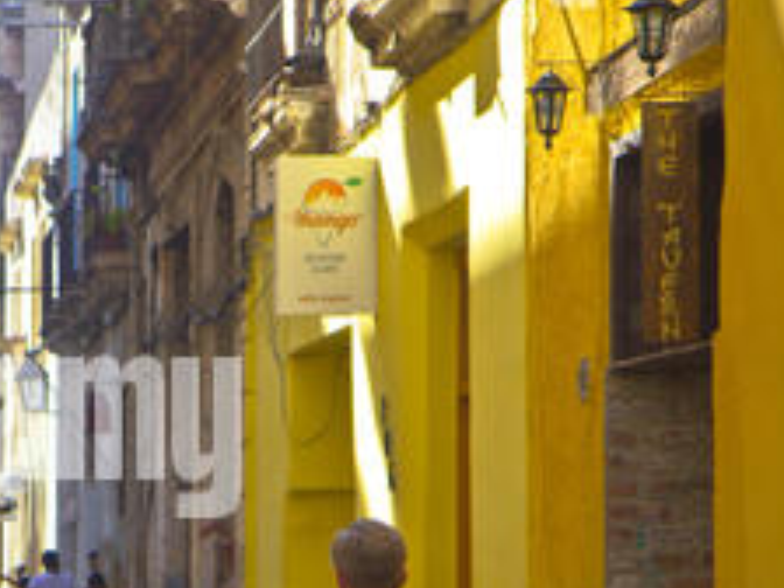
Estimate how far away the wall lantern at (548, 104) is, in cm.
1229.7
